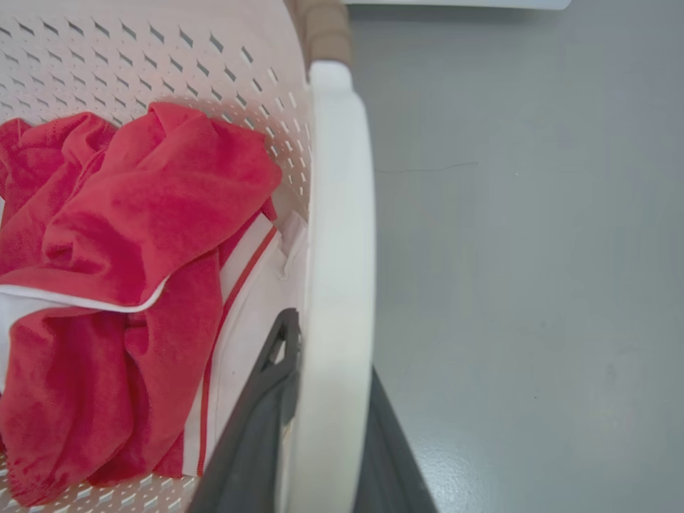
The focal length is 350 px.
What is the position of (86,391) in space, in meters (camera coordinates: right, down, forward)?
(-0.104, 0.055, 0.131)

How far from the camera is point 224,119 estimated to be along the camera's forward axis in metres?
0.159

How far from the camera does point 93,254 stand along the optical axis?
12.2 cm

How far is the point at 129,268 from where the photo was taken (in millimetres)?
127

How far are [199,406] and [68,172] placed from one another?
0.143m

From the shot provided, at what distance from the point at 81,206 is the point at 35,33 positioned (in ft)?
0.249

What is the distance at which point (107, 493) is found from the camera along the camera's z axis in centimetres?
14.8

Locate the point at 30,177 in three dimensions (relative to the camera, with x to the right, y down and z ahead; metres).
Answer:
(-0.186, -0.047, 0.189)

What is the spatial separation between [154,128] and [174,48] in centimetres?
3.4

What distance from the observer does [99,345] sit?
0.131m

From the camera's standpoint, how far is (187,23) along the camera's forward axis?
0.378 ft

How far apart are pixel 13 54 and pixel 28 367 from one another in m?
0.136

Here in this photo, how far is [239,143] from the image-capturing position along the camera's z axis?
0.487 ft

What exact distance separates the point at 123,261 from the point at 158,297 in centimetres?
1.9

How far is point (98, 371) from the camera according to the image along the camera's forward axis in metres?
0.132

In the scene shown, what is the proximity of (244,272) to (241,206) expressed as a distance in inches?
1.15

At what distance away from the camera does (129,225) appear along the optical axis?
0.125 meters

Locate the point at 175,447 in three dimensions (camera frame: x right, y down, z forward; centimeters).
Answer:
(-7.8, 9.0, 15.7)
